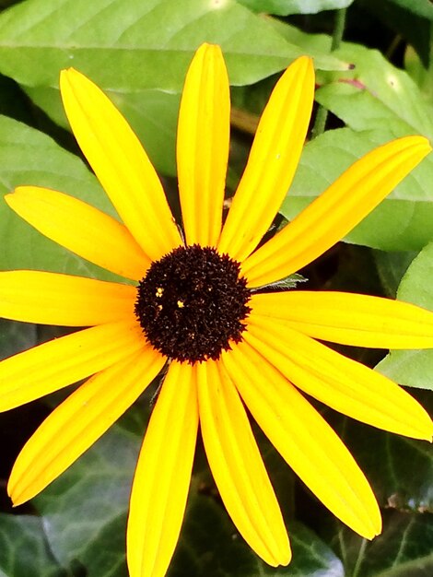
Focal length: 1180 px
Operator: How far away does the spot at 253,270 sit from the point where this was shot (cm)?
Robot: 17 centimeters
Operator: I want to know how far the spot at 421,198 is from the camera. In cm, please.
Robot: 18 centimeters
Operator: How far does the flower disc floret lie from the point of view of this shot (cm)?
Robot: 16 centimeters
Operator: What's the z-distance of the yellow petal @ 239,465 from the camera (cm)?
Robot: 16 centimeters
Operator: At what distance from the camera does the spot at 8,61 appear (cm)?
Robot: 18 centimeters
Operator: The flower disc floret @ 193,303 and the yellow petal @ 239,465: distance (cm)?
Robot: 2 centimeters
